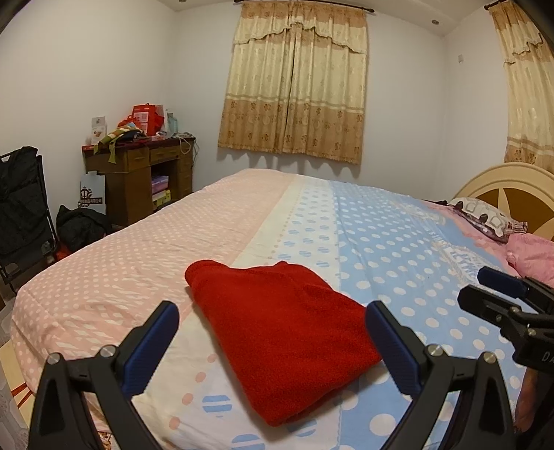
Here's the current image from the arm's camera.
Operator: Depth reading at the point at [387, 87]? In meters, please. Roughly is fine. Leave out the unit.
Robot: 1.9
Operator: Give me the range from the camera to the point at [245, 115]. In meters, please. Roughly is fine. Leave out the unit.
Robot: 2.2
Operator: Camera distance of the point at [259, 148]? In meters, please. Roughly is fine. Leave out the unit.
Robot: 2.3
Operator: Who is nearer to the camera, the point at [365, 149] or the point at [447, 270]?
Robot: point at [447, 270]
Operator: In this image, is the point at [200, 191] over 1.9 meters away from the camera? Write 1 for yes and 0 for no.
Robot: 0
